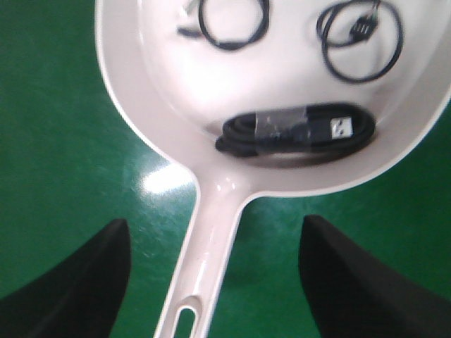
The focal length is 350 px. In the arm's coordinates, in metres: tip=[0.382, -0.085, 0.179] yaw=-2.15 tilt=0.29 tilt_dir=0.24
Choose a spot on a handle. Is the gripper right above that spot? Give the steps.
Handle: at (196, 282)
Going straight down, the gripper lands at: (251, 165)
Offset right in the image ≈ -0.028 m
Offset up in the image ≈ -0.069 m
Image right, in the arm's axes = (cos(yaw), sin(yaw)) = (cos(-2.15), sin(-2.15)) = (-0.547, -0.837)
Image up, in the arm's axes = (-sin(yaw), cos(yaw)) = (0.837, -0.547)
Move = offset right × image right + offset up × image up = -0.028 × (-0.547, -0.837) + (-0.069) × (0.837, -0.547) = (-0.042, 0.061) m
Target = tip + move = (0.382, -0.085) + (-0.042, 0.061) = (0.340, -0.024) m
Distance to move = √((-0.042)² + 0.061²) = 0.074 m
Lined up (within 0.02 m)? 0.074 ≥ 0.02, so no
